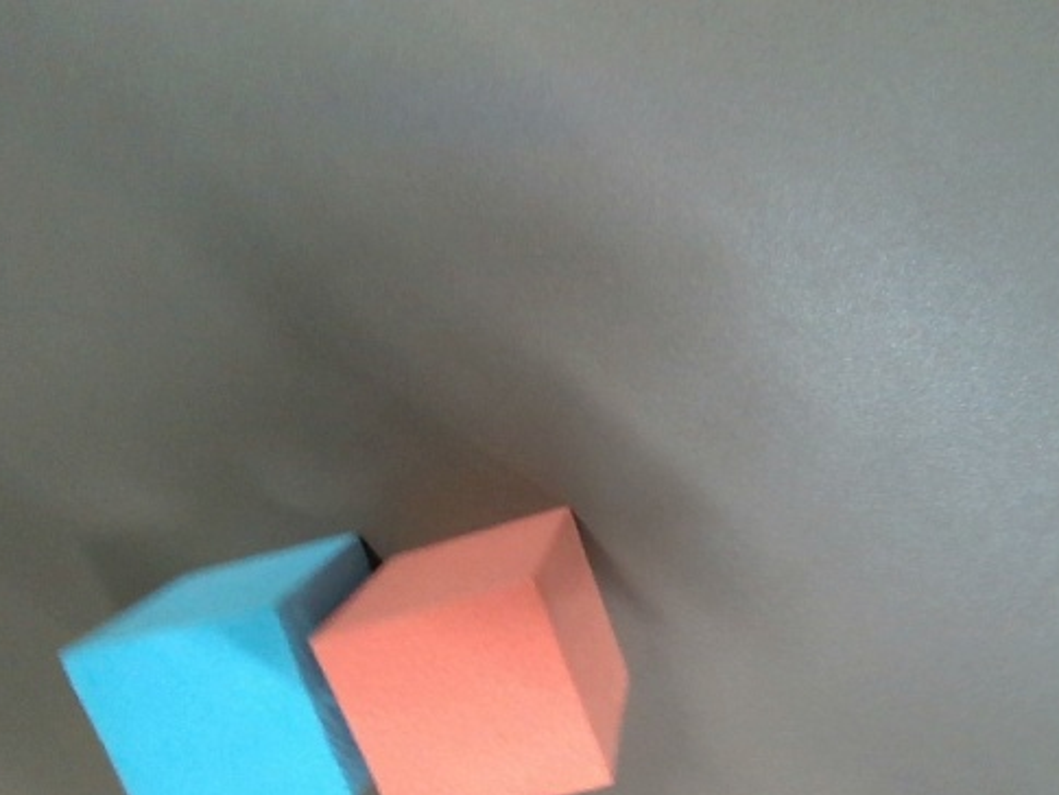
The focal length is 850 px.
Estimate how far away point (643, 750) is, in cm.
27.7
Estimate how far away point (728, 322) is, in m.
0.237
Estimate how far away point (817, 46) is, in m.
0.216
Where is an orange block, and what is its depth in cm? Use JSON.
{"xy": [470, 662], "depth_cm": 20.6}
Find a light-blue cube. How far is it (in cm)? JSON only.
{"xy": [204, 695], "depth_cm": 21.2}
